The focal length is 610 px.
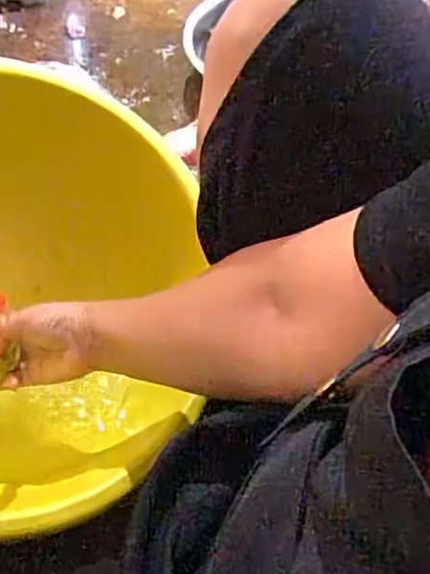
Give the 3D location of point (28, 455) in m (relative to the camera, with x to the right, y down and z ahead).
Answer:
(-0.194, 0.176, 0.609)

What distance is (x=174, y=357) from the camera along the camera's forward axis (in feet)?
1.368

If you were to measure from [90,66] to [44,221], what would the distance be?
1.355ft

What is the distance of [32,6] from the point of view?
3.304 feet

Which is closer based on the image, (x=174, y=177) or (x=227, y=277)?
(x=227, y=277)

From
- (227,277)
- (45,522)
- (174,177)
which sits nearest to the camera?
(227,277)

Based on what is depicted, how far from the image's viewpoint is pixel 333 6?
343 mm

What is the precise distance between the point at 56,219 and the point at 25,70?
0.537 feet

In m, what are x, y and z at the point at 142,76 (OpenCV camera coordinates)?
(-0.119, -0.332, 0.985)

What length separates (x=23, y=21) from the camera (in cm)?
99.1

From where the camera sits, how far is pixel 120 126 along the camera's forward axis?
2.046ft

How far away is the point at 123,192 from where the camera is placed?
670 millimetres

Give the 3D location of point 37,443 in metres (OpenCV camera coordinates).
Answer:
(-0.187, 0.165, 0.616)

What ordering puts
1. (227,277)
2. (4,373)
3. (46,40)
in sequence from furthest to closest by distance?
(46,40)
(4,373)
(227,277)

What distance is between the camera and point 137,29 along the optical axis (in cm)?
103.8

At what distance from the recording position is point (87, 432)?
2.053 ft

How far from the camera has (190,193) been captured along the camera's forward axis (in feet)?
2.134

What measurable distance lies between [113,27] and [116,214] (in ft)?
1.636

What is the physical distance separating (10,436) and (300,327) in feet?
1.324

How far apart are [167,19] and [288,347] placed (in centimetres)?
86.9

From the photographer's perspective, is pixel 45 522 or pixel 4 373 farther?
pixel 4 373

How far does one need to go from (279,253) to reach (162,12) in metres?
0.831

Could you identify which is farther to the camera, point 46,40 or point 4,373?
point 46,40
